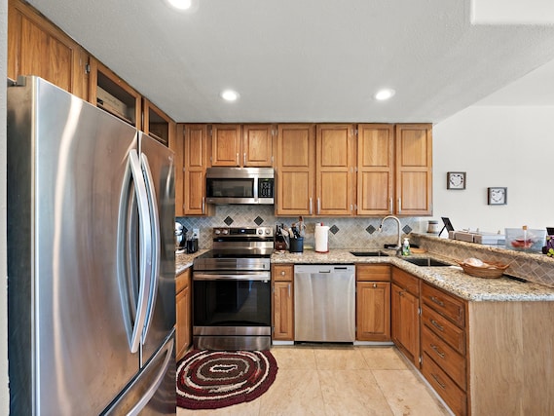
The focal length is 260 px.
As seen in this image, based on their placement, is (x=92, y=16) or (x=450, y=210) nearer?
(x=92, y=16)

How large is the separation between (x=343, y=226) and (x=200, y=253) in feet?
5.80

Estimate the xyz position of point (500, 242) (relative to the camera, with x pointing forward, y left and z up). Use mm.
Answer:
(2179, -1981, -302)

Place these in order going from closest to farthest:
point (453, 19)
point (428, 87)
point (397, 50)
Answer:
point (453, 19) → point (397, 50) → point (428, 87)

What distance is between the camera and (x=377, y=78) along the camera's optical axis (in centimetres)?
196

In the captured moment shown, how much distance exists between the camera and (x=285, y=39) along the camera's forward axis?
1.53 meters

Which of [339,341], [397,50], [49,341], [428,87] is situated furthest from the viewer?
[339,341]

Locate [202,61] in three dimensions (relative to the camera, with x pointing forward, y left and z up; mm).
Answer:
(1797, 504, 996)

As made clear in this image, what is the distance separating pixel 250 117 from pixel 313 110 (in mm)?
694

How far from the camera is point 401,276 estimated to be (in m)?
2.38

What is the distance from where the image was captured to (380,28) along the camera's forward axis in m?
1.42

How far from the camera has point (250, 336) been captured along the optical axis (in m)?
2.59

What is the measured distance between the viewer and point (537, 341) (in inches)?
56.8

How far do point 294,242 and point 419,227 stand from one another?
1698 mm

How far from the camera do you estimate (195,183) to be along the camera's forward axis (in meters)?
3.07

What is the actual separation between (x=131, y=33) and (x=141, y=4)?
10.7 inches

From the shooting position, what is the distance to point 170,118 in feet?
9.61

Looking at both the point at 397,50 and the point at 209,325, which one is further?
the point at 209,325

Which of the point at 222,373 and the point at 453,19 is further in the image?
the point at 222,373

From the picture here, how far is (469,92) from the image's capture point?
2147mm

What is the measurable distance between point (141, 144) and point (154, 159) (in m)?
0.12

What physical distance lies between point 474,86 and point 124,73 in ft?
9.05

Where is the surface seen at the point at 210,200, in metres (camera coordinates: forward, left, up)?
(2.99, 0.74, 0.09)
